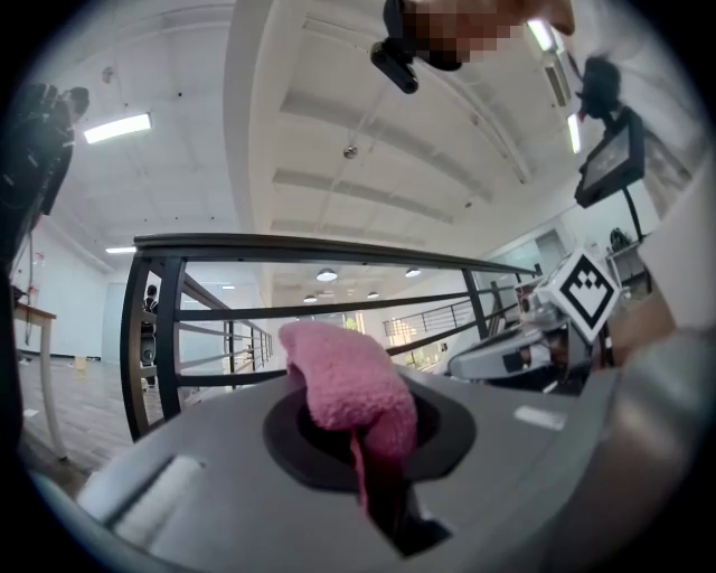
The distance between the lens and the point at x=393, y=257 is 743 millimeters.
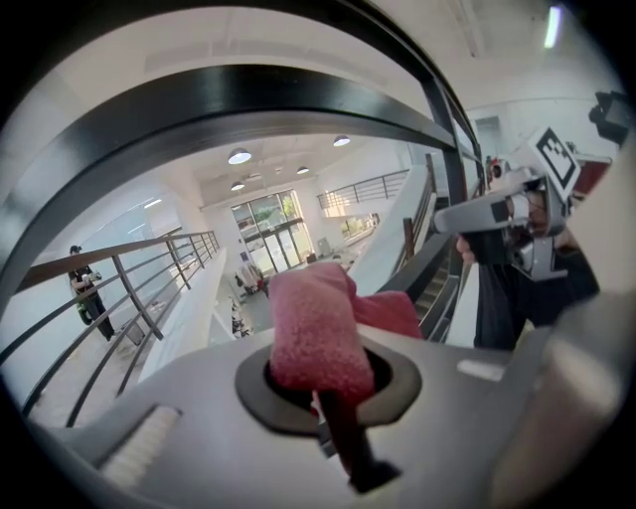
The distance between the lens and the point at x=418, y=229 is 2867 millimeters.
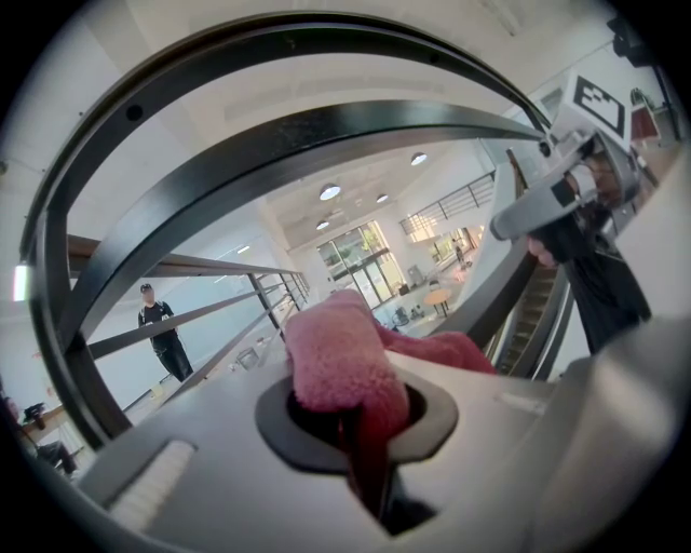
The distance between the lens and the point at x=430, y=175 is 5254 millimeters.
